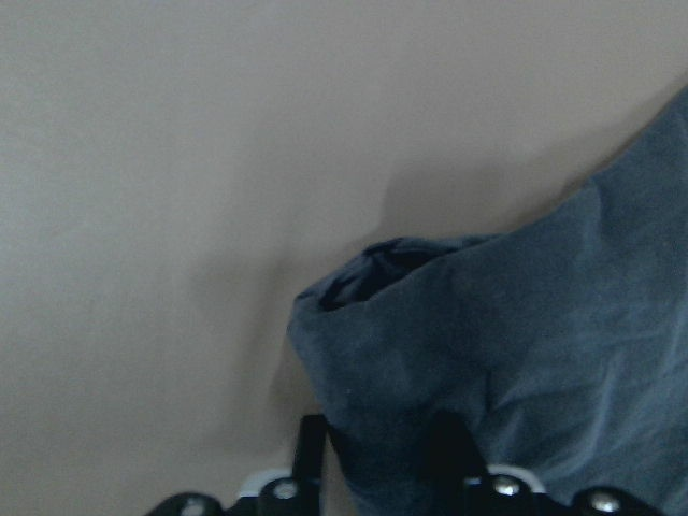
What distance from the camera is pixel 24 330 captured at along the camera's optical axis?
152 millimetres

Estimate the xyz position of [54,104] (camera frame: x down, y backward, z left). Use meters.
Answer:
(-0.047, -0.150, 0.087)

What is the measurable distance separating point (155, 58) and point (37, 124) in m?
0.04

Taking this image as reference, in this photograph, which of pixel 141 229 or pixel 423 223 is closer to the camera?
pixel 141 229

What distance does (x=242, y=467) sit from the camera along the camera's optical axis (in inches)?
6.64

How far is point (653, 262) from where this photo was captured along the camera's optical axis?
19.6 centimetres

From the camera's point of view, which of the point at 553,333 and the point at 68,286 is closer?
the point at 68,286

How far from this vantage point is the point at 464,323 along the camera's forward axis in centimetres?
16.9

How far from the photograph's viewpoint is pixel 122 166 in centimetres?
15.5

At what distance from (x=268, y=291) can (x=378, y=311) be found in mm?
38

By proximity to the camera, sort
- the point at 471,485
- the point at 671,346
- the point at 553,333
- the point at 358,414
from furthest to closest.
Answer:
the point at 671,346, the point at 553,333, the point at 358,414, the point at 471,485

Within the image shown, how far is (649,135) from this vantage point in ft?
0.68

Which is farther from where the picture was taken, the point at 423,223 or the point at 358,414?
the point at 423,223

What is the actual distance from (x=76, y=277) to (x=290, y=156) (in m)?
0.08

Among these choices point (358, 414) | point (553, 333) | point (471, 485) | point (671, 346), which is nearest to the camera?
point (471, 485)

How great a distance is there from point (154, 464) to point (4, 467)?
0.142 ft

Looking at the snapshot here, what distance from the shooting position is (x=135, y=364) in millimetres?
160

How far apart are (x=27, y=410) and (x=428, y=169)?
0.15 metres

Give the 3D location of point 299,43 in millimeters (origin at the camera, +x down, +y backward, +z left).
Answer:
(-71, -163, 15)

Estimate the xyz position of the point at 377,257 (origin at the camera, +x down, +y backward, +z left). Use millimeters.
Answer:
(-1, -174, -12)

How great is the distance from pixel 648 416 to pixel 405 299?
0.12 m

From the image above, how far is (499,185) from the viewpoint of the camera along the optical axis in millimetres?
190

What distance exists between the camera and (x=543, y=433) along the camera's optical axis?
0.562ft
